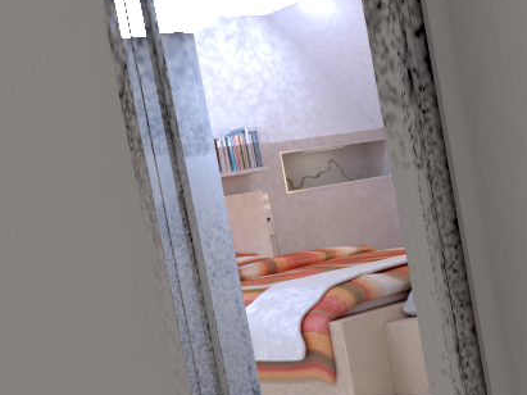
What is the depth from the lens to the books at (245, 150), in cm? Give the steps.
Edge pixels: (240, 127), (248, 168)
Actual size parallel to the image plane ≈ 27.8 cm
Size in pixels = √((248 - 240)² + (168 - 127)²) = 42 px
Focal length ≈ 1140 px
Distance from the camera = focal length · actual size / size in pixels = 1140 · 27.8 / 42 = 754.6 cm
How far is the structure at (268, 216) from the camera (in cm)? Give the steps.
Edge pixels: (264, 192), (272, 235)
Actual size parallel to the image plane ≈ 30.3 cm
Size in pixels = √((272 - 264)² + (235 - 192)²) = 44 px
Distance from the camera = focal length · actual size / size in pixels = 1140 · 30.3 / 44 = 785.0 cm
